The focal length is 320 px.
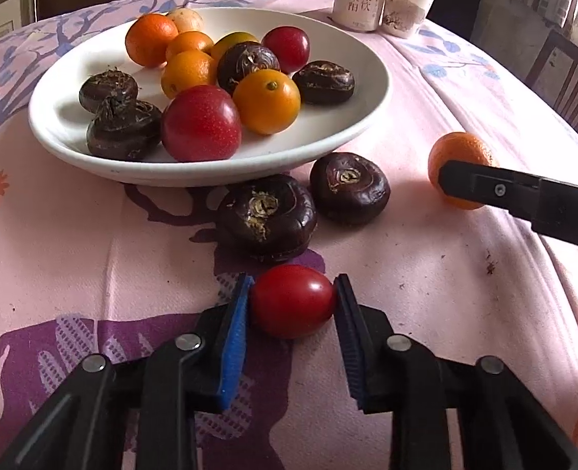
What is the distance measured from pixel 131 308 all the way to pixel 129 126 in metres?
0.086

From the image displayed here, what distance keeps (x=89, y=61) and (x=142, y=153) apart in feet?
0.491

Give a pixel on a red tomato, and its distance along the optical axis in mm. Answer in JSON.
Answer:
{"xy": [291, 300], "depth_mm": 107}

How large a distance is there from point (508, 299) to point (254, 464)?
0.147 m

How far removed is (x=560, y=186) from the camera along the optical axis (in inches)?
2.87

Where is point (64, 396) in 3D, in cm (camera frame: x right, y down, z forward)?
(-5.3, 4.0, 5.4)

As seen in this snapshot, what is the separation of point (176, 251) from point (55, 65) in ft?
0.615

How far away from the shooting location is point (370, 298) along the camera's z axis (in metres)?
0.136

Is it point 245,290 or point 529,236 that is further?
point 529,236

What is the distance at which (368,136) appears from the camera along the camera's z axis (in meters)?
0.202

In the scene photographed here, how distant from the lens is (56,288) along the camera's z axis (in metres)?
0.116

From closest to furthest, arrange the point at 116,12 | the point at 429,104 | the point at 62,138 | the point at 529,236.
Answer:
1. the point at 62,138
2. the point at 529,236
3. the point at 429,104
4. the point at 116,12

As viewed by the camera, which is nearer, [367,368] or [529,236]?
[367,368]

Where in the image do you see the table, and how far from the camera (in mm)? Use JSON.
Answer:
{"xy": [449, 279], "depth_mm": 145}

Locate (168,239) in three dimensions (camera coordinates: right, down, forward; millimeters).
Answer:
(-56, 3, 139)

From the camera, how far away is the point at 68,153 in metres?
0.110

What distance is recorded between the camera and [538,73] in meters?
0.551

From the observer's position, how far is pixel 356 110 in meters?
0.182

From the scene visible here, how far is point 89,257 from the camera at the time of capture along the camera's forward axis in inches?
5.01
